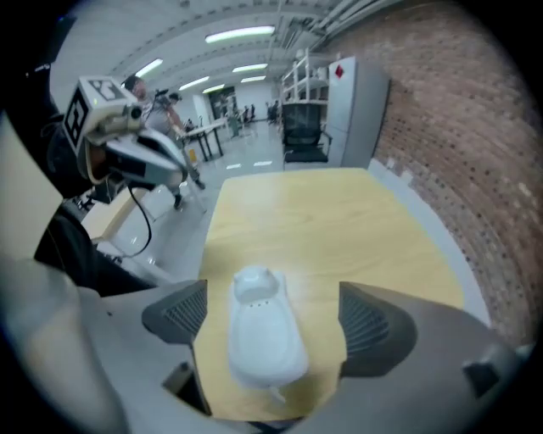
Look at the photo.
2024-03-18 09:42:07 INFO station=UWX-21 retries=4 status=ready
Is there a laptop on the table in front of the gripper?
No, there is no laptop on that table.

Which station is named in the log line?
The station named in the log line is UWX-21.

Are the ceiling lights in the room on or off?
On

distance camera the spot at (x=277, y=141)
about 333 cm

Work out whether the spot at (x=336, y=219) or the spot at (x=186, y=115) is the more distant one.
the spot at (x=186, y=115)

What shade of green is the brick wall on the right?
It's reddish-brown, not green.

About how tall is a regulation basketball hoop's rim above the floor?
10 feet (about 3.05 metres)

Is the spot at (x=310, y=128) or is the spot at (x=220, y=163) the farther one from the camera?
the spot at (x=220, y=163)

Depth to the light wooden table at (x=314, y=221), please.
about 29 cm

